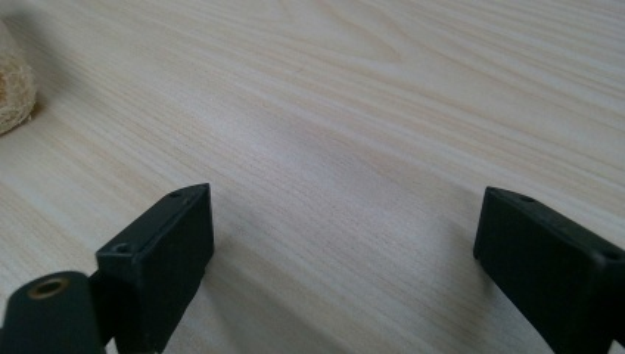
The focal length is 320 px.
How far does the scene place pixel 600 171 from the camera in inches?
4.54

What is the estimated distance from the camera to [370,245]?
10.2 centimetres

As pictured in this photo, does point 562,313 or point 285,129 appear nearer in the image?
point 562,313

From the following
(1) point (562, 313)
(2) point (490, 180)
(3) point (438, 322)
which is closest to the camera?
(1) point (562, 313)

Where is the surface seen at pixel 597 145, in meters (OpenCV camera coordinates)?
(0.109, -0.012, 0.121)

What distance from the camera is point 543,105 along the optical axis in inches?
5.14

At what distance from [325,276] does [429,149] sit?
61 mm

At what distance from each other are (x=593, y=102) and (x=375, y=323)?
0.128m

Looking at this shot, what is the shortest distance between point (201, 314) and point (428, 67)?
0.131m

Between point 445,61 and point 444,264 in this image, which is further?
point 445,61

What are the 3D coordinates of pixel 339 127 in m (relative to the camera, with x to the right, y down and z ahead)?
(0.011, -0.019, 0.124)

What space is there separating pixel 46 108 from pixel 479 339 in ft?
0.574

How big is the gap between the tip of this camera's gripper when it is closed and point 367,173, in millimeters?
14

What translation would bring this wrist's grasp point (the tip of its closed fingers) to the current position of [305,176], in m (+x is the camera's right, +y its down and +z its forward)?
(-0.011, -0.007, 0.001)

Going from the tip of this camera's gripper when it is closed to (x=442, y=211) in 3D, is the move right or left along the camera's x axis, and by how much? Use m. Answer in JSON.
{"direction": "right", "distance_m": 0.035}

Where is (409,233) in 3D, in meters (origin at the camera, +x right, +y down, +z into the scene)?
(0.031, 0.018, 0.104)

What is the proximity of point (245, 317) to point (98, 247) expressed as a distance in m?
0.053

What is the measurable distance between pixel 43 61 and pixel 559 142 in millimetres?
218

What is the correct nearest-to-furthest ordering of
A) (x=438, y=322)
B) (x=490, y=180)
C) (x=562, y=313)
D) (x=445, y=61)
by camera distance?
(x=562, y=313) < (x=438, y=322) < (x=490, y=180) < (x=445, y=61)

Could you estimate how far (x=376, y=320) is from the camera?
0.091 m

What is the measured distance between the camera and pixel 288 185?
0.112 m

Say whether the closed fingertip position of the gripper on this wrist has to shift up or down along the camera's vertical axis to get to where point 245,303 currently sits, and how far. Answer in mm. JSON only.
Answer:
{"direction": "down", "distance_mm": 30}

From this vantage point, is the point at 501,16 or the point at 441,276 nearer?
the point at 441,276

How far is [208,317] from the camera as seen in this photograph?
0.091 meters

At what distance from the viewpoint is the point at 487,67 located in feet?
0.463

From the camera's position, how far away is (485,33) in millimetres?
152

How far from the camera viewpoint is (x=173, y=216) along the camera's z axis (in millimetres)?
67
